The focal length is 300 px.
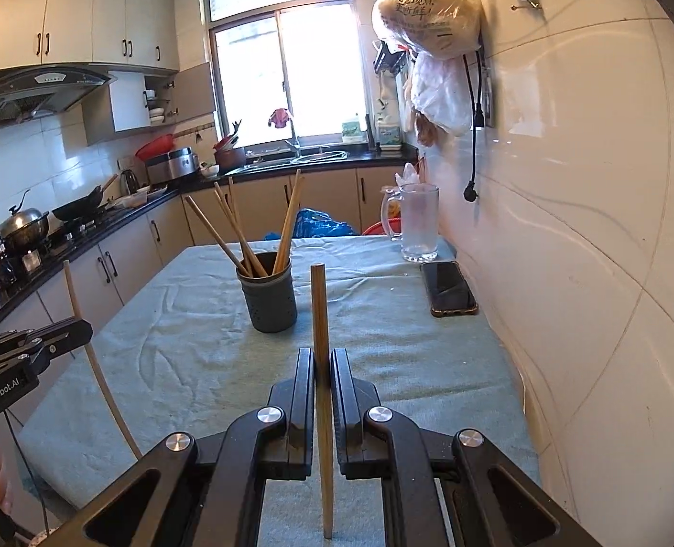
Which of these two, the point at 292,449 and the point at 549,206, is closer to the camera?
the point at 292,449

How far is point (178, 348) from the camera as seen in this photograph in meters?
0.405

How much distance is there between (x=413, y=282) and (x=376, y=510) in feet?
1.304

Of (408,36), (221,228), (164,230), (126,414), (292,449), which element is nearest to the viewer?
(292,449)

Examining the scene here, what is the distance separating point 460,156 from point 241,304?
0.758 meters

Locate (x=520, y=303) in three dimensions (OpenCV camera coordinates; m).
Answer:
(0.376, 0.058, 0.512)

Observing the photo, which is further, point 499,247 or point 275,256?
point 499,247

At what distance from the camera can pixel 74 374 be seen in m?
0.328

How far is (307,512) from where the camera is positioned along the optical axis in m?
0.197

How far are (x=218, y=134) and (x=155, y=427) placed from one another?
7.188 feet

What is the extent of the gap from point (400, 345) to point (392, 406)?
10.4cm

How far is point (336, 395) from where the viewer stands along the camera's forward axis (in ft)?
0.300

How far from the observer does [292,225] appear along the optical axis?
16.68 inches

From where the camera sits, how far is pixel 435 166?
1109mm

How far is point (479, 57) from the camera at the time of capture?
48.1 cm

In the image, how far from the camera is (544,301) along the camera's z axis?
16.45 inches

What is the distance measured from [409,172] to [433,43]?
78.9 centimetres

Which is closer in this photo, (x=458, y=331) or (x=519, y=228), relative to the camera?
(x=458, y=331)

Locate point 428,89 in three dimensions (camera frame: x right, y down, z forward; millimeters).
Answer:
(250, -488, 640)

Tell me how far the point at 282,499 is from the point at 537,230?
1.794 feet

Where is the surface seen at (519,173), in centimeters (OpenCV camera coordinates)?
(36.0, -19.7, 47.1)

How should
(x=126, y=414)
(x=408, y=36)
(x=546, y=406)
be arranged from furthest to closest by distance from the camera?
(x=408, y=36) > (x=546, y=406) > (x=126, y=414)

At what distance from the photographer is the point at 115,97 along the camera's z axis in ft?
3.733
